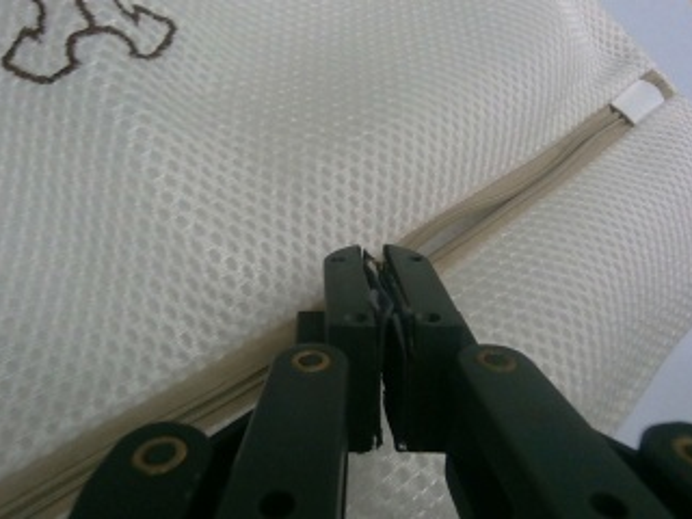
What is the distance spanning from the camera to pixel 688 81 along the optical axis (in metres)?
0.219

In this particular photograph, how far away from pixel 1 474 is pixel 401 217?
10.9 cm

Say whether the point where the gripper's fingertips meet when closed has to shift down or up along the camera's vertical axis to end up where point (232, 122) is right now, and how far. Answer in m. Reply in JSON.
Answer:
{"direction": "up", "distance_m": 0.045}

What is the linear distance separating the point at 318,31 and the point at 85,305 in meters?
0.110

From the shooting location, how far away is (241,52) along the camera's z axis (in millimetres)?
140

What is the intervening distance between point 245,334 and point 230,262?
18 millimetres

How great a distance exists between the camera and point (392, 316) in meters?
0.085

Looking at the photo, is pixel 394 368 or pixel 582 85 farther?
pixel 582 85

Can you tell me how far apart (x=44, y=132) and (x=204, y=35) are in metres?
0.053

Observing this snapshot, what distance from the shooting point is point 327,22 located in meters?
0.156

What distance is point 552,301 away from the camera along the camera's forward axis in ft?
0.461

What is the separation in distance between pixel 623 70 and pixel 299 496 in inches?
8.67

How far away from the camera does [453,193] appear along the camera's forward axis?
14.6 cm

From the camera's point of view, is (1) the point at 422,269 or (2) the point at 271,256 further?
(2) the point at 271,256

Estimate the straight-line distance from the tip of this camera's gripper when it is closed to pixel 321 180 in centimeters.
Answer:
3.6

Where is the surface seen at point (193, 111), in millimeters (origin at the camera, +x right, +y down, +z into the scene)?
(-42, -40, 127)

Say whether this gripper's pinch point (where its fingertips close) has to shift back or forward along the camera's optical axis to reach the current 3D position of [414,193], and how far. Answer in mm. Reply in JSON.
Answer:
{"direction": "forward", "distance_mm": 28}

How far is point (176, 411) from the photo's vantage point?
94mm

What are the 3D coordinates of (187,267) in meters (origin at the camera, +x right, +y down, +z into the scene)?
(-0.038, 0.002, 0.112)

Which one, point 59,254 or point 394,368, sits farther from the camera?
point 59,254

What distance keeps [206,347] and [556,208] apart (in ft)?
0.392

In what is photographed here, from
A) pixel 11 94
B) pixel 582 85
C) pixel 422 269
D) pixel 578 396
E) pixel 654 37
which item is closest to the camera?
pixel 422 269

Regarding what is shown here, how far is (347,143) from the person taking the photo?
13.9 centimetres

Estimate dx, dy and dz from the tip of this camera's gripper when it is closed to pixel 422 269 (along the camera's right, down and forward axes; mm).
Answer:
(9, -5, -21)

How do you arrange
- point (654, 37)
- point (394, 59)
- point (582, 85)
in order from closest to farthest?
point (394, 59) < point (582, 85) < point (654, 37)

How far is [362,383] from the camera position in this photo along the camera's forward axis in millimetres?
76

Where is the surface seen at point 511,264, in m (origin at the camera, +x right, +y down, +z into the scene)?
(0.049, 0.002, 0.142)
